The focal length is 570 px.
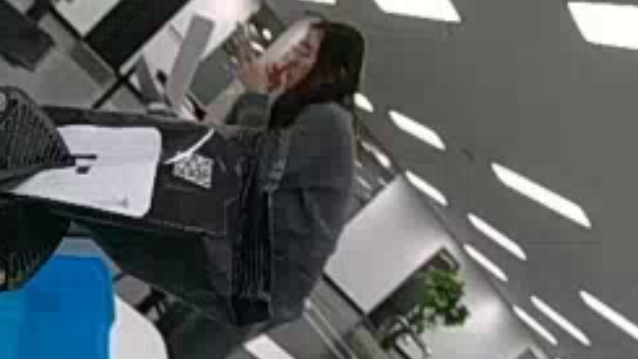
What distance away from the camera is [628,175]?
3.998 m

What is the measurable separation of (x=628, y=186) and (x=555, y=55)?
1.171 m

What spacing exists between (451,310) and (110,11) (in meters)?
5.457

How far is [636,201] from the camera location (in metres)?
4.172

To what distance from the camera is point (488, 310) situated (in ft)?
23.891

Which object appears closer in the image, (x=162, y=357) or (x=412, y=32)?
(x=162, y=357)

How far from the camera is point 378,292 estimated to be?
721.9 cm

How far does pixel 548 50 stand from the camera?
139.87 inches

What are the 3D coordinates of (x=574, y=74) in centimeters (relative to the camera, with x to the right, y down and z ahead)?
(148.4, -62.3, 355.4)

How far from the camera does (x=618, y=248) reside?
4909mm

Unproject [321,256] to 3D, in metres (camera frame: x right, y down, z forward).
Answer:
(0.001, 0.213, 1.581)

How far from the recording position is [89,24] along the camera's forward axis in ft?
20.303

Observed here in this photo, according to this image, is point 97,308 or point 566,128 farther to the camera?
point 566,128

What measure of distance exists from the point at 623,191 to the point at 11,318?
14.269ft

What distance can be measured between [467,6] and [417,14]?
2.142 ft

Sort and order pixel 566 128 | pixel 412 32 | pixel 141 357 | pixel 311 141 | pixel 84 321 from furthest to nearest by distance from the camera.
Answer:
pixel 412 32
pixel 566 128
pixel 311 141
pixel 141 357
pixel 84 321

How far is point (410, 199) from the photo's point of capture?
24.384 feet
